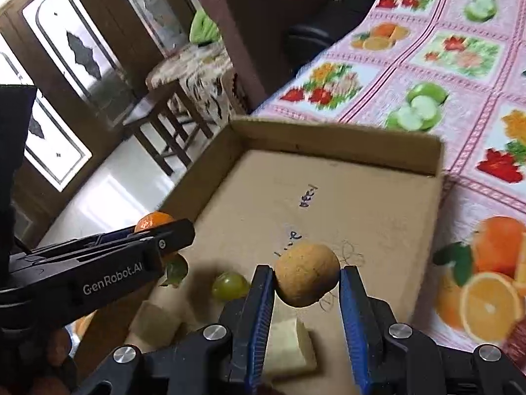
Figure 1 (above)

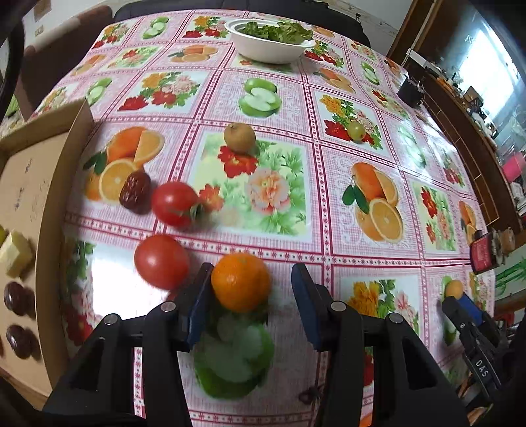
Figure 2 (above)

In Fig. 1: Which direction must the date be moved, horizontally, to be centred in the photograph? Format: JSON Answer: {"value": "left"}
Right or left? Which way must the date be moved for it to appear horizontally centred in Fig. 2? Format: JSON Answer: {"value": "right"}
